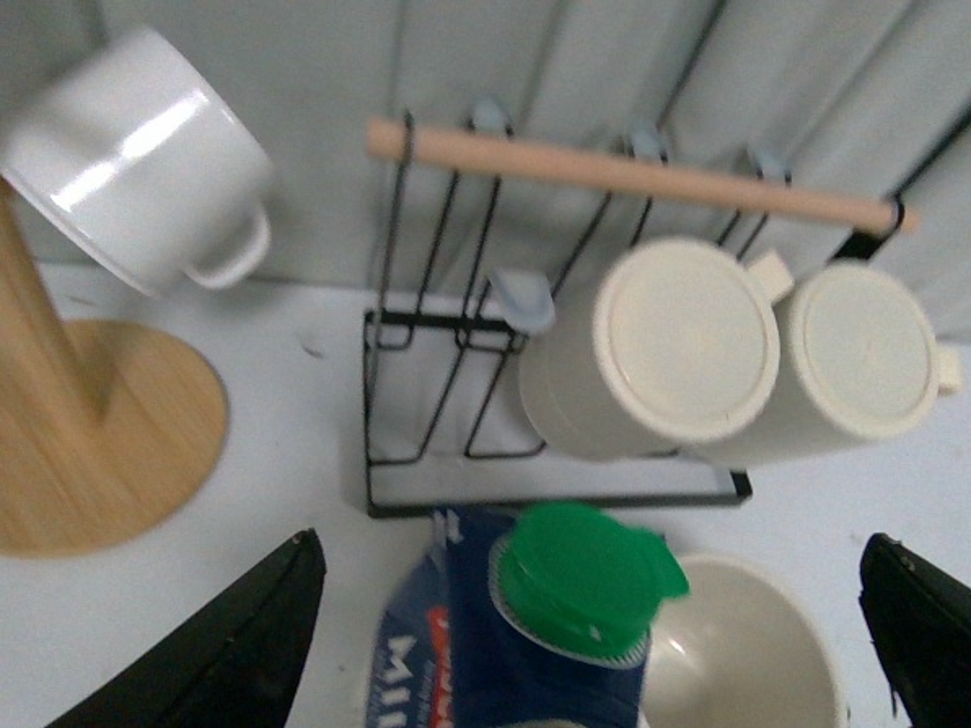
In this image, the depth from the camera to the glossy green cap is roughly 11.5cm.
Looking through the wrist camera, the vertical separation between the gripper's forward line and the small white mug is 3.4cm up.
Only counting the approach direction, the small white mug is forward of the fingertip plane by 14.3cm.
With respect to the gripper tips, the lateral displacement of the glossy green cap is 0.3cm to the right.
